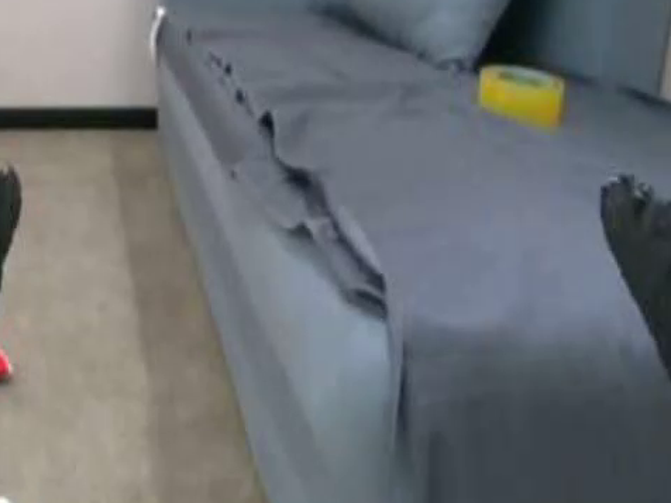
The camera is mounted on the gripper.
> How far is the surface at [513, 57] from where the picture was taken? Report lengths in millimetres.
roughly 1404 millimetres
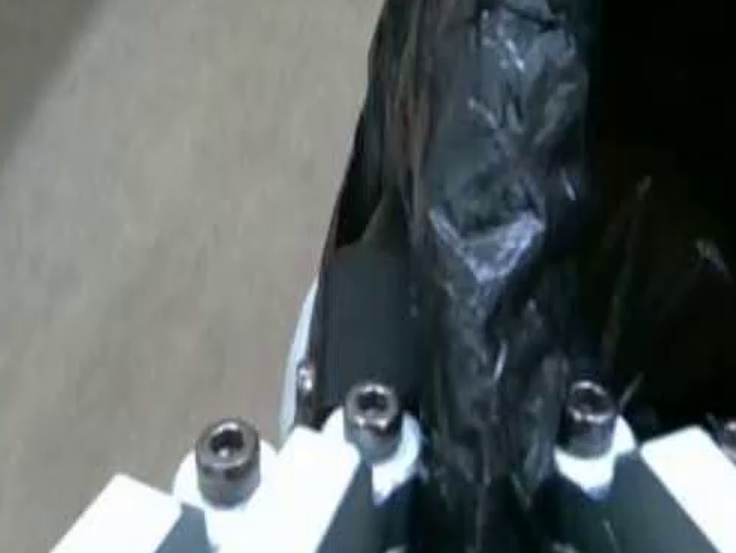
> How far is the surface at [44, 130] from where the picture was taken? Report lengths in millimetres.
roughly 566 millimetres
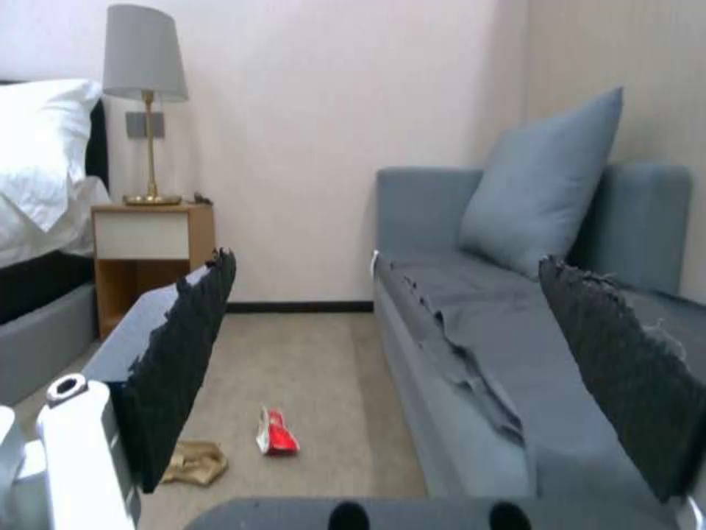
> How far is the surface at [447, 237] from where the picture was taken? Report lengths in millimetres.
roughly 1732 millimetres
